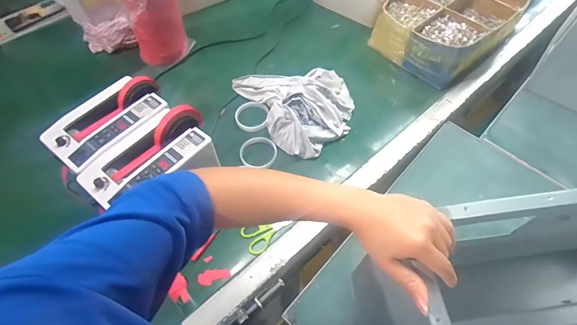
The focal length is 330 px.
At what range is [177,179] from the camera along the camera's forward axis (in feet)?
1.11

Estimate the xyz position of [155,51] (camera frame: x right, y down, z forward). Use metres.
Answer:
(-0.370, -0.309, 0.924)

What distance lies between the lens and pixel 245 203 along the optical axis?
34.5cm

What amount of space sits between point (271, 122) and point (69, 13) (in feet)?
2.47

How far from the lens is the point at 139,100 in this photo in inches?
26.08

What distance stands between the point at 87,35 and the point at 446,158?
0.99 metres

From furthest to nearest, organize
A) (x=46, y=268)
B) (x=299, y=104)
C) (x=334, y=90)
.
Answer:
(x=334, y=90)
(x=299, y=104)
(x=46, y=268)

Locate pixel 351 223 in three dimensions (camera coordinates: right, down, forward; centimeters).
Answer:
(6.3, 6.1, 33.2)

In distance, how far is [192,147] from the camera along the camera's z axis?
59.9 centimetres

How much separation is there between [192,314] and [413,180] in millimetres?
521

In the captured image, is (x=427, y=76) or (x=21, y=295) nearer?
(x=21, y=295)

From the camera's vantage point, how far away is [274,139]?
744 millimetres

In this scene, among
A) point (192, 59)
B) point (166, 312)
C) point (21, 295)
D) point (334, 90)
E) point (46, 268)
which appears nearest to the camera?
point (21, 295)

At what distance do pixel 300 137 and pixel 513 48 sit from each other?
72.1 cm

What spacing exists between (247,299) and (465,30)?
806 millimetres

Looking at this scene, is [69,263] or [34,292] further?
[69,263]

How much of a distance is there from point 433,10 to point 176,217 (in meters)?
0.88

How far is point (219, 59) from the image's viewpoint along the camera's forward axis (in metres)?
0.98

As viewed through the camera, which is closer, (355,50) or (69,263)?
(69,263)

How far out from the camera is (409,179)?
2.400 feet

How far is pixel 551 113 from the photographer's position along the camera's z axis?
0.78 m

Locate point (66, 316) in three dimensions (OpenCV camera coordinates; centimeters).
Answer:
(-14.6, 10.1, 21.7)

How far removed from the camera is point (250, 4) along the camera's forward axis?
1084mm
